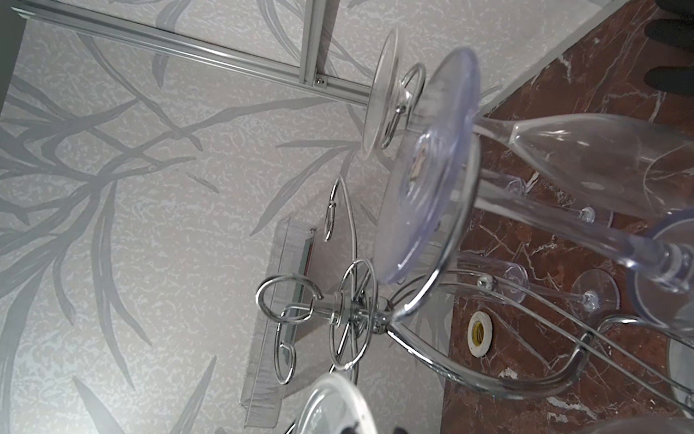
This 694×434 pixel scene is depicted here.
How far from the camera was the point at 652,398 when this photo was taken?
13.14 inches

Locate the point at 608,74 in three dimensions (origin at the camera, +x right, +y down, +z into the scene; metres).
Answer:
(0.340, -0.172, 0.467)

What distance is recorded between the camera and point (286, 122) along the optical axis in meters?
0.84

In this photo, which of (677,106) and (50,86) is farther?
(50,86)

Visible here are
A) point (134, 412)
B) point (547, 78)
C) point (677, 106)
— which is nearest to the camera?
point (677, 106)

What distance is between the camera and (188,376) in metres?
0.74

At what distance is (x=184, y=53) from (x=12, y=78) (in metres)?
0.32

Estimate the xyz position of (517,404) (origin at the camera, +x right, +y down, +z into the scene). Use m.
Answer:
(0.251, 0.258, 0.521)

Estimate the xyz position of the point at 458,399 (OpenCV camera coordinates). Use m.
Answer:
(0.215, 0.329, 0.690)

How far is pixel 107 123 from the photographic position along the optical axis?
78.2 centimetres

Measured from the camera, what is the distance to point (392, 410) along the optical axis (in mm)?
798

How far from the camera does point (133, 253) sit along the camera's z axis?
2.484 feet

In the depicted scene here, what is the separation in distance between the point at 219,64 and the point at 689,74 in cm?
78.5

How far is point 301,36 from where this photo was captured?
72.9cm

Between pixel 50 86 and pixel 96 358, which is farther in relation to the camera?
pixel 50 86

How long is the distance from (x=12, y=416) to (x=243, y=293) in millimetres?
437

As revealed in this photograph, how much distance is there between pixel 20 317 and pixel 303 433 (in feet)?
2.76

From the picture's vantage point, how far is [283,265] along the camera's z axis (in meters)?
0.79

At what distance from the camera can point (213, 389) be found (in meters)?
0.75

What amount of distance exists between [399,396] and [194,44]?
2.707ft

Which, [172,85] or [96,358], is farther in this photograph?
[172,85]

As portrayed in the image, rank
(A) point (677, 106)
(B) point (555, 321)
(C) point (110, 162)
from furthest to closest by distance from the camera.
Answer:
(C) point (110, 162), (B) point (555, 321), (A) point (677, 106)

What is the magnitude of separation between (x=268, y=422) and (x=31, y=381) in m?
0.43
